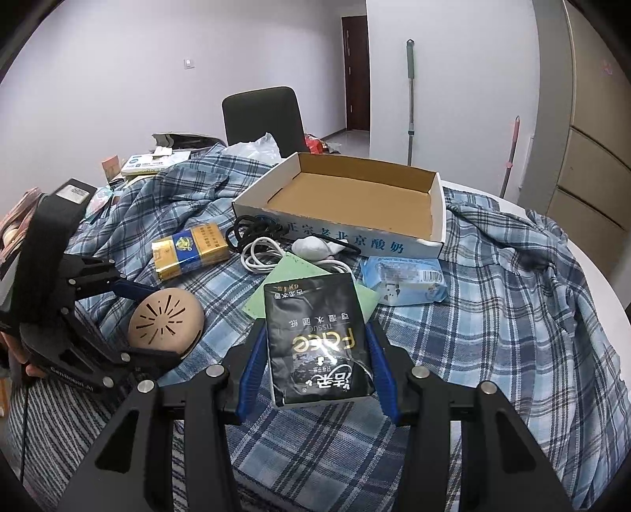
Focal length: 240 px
Input: Next: the black chair seen at (262, 116) or the blue wipes pack seen at (404, 282), which is closer to the camera?
1: the black chair
2: the blue wipes pack
Output: 2: the blue wipes pack
Input: Ignore everything else; how wide is the blue wipes pack seen at (404, 282)?
1: 42 mm
2: 21 mm
Output: 1: 42 mm
Input: the depth at the black tissue pack seen at (318, 343)?
1: 105 mm
2: 705 mm
3: 374 mm
4: 198 mm
Output: 1: 105 mm
Input: what is distance between the black chair seen at (262, 116) and the open cardboard box seen at (347, 236)
1: 982 mm
2: 480 mm
3: 2008 mm
Output: 1: 982 mm
